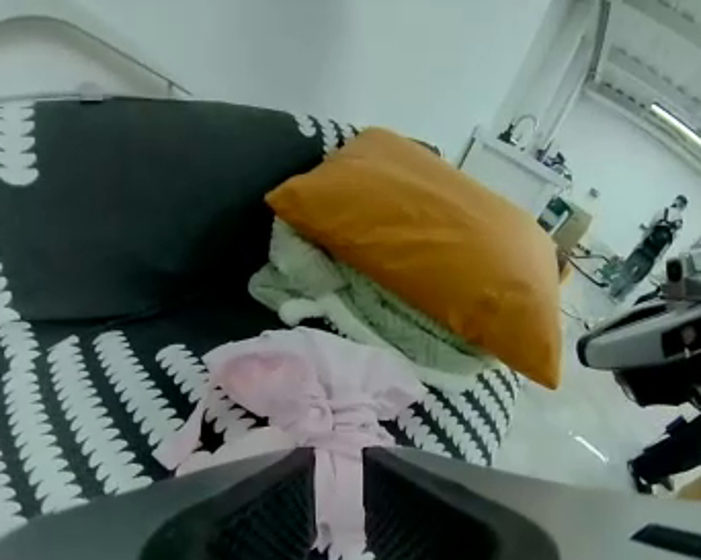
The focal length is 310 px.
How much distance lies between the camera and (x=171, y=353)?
15.30 inches

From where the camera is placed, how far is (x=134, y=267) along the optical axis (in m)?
0.38

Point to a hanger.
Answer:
(46,46)

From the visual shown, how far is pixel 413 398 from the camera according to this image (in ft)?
1.20

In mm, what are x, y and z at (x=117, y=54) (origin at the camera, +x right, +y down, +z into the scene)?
(-282, -286, 281)

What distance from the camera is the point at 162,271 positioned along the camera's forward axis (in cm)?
42.5

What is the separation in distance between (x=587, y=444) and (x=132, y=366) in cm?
232.9

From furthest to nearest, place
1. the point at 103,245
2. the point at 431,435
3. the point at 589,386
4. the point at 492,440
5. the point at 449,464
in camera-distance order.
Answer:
the point at 589,386 → the point at 492,440 → the point at 431,435 → the point at 103,245 → the point at 449,464

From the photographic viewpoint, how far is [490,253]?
17.57 inches

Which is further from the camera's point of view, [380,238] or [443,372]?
[443,372]

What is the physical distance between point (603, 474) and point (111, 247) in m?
2.48

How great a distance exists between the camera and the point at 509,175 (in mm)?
1419

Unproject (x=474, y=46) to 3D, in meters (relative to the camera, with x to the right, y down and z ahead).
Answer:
(0.455, -0.854, 0.954)

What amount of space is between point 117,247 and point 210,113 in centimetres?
23.9

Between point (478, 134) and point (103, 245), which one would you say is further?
point (478, 134)

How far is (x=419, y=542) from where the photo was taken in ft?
0.21

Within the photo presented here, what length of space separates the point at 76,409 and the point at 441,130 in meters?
1.34

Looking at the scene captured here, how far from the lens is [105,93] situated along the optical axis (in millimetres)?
297
